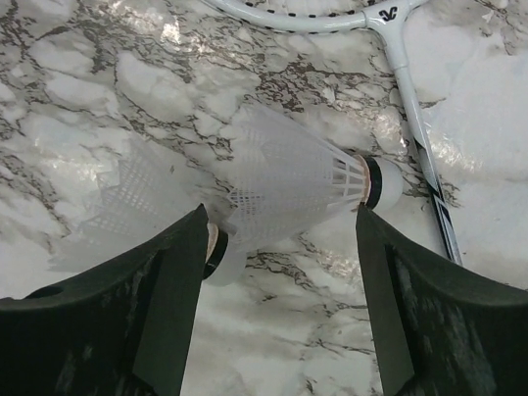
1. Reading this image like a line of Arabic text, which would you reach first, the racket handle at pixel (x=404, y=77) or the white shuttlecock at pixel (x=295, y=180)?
The racket handle
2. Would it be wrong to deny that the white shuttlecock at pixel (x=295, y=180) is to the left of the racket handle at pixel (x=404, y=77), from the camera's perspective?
Yes
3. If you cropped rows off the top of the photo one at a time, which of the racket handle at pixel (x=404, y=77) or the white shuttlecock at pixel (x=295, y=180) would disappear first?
The racket handle
